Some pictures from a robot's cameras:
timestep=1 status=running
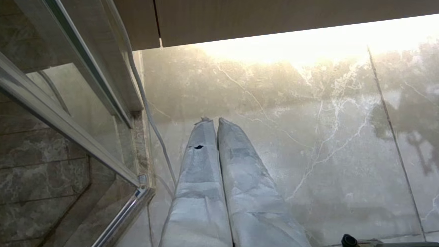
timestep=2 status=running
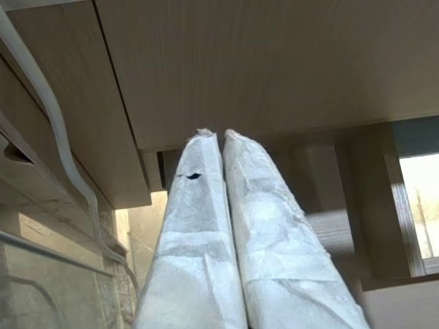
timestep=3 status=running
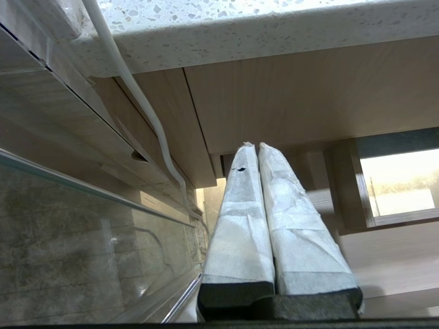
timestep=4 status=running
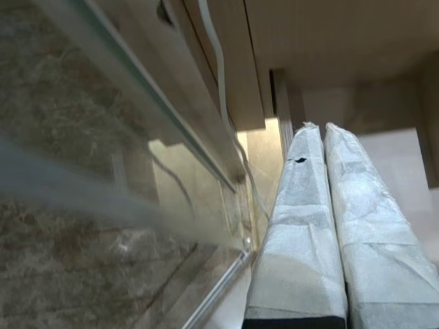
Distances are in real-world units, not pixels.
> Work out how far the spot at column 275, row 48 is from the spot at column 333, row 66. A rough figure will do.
16 cm
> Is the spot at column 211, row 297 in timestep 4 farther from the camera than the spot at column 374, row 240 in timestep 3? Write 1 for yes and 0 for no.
1
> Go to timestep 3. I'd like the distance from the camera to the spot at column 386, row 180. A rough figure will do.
73 cm
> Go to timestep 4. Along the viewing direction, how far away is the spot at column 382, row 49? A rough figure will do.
53 cm
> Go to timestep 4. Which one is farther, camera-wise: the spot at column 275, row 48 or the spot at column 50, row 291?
the spot at column 50, row 291
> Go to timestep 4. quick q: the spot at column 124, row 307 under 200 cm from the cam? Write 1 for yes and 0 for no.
1
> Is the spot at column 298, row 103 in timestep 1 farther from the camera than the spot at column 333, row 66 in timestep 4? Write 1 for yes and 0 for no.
1
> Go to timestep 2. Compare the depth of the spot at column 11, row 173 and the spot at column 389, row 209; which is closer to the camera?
the spot at column 11, row 173
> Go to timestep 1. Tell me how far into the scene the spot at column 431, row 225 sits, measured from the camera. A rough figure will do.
73 cm
